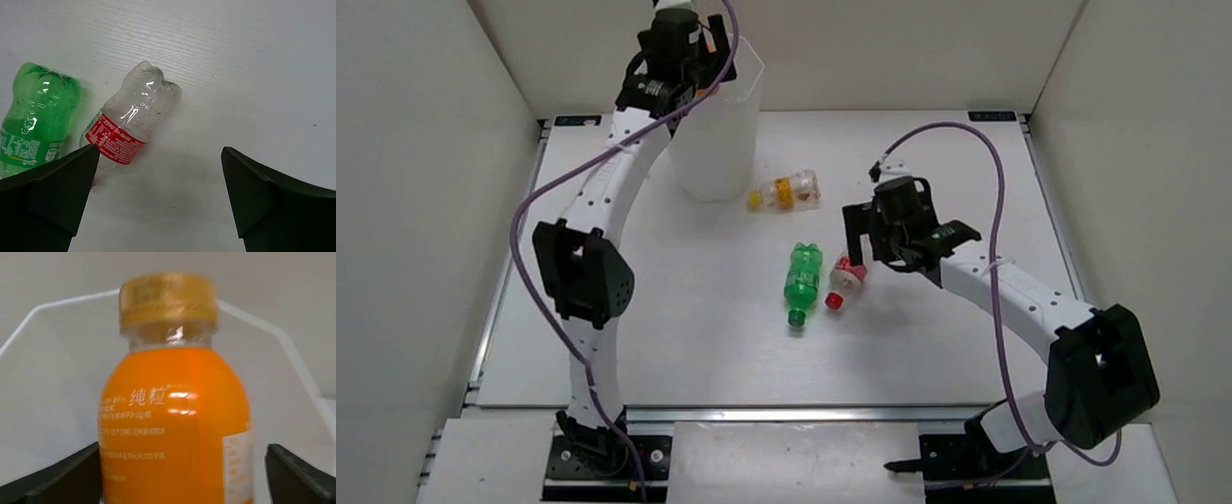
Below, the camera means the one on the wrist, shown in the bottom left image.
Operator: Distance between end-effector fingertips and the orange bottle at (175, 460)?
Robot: 3.8 cm
